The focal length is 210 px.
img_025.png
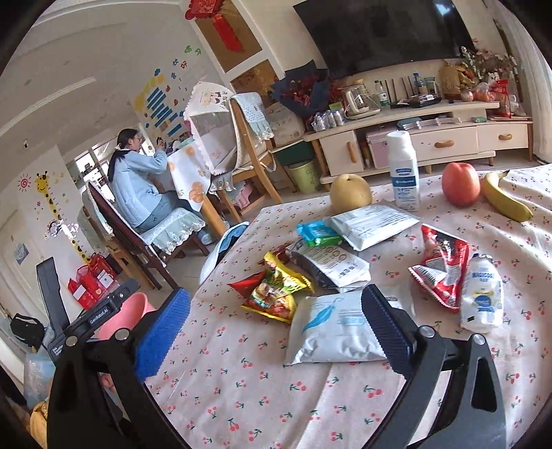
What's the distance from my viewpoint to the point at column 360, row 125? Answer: approximately 1133 millimeters
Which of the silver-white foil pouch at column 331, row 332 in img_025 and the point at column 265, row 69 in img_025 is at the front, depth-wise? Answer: the silver-white foil pouch at column 331, row 332 in img_025
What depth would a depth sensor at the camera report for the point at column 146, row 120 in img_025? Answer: approximately 2133 millimeters
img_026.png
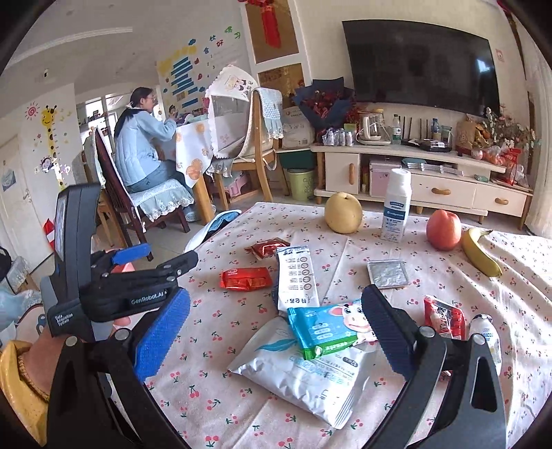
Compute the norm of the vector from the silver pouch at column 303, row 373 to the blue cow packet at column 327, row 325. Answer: approximately 61 millimeters
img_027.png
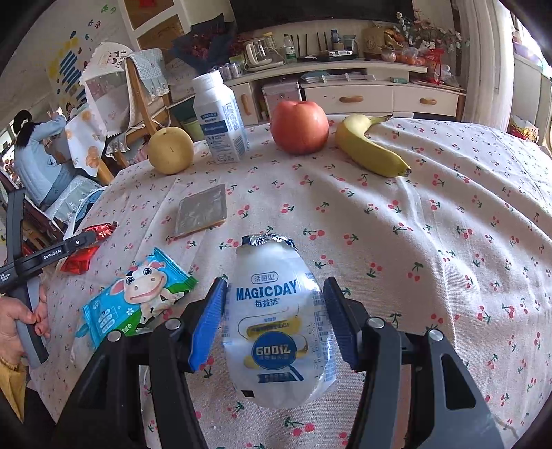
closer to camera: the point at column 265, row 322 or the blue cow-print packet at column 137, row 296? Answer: the point at column 265, row 322
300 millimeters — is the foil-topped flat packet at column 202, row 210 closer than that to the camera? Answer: yes
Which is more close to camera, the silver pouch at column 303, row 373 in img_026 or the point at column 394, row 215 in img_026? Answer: the silver pouch at column 303, row 373 in img_026
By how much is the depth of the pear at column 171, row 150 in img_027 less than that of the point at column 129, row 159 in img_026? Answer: 773 millimeters
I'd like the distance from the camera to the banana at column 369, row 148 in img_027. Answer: approximately 203 millimeters
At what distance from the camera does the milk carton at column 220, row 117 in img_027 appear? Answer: approximately 240 millimeters
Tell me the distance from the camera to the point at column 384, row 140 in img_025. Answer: approximately 1092 millimeters
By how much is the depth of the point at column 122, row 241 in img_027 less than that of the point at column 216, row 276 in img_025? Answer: 178 millimeters
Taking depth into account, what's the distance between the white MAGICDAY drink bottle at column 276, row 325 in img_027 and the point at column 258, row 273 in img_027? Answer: approximately 28 millimeters
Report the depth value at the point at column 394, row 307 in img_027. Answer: approximately 121 millimeters
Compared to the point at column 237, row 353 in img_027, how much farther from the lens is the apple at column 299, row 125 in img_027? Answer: approximately 143 millimeters
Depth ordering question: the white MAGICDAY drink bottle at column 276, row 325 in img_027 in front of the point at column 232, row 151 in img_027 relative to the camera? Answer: yes
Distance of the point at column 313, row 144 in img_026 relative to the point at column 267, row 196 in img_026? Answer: approximately 500 millimeters
